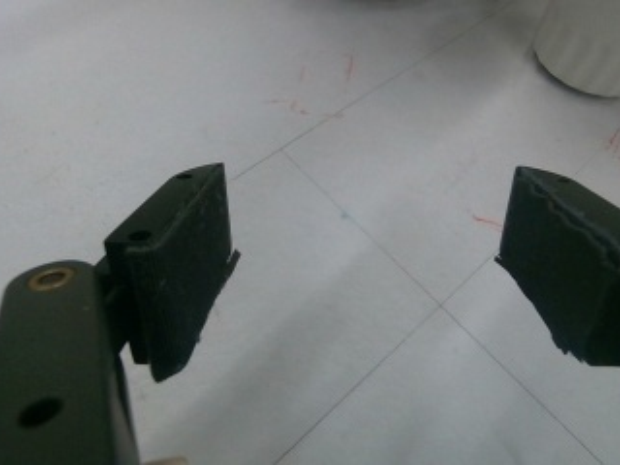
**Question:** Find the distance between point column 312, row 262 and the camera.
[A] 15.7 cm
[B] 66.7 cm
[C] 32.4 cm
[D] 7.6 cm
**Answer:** A

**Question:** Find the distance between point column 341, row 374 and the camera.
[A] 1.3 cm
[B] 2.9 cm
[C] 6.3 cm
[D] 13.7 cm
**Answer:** D

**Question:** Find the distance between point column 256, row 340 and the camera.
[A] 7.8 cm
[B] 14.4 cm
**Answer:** B

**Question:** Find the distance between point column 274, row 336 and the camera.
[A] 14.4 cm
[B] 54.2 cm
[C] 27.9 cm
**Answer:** A

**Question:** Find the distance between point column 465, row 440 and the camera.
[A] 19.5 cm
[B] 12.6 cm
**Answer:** B

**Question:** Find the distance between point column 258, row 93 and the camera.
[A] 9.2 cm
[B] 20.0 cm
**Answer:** B

